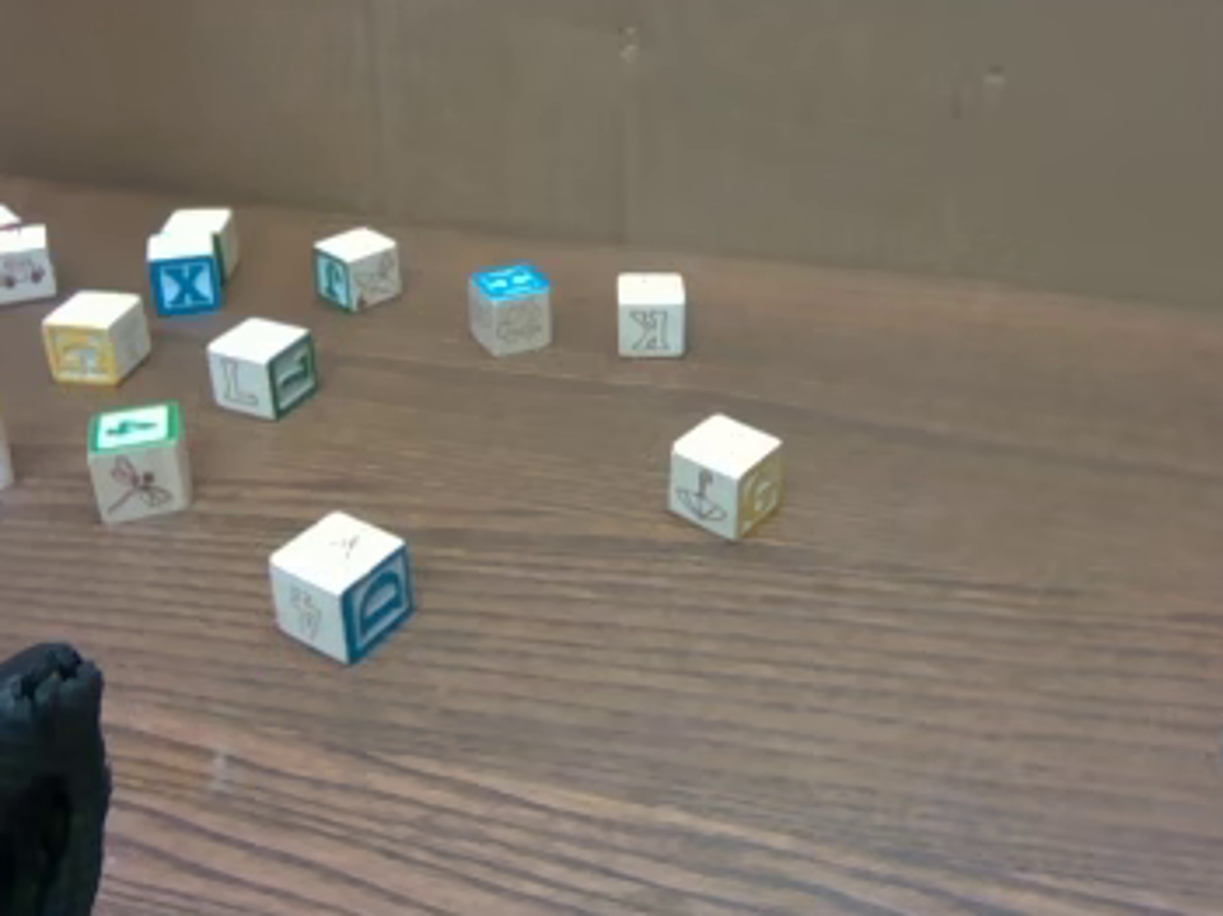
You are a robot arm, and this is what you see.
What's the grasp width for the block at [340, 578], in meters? 0.044m
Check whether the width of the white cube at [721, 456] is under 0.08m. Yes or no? yes
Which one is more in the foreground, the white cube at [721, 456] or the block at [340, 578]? the block
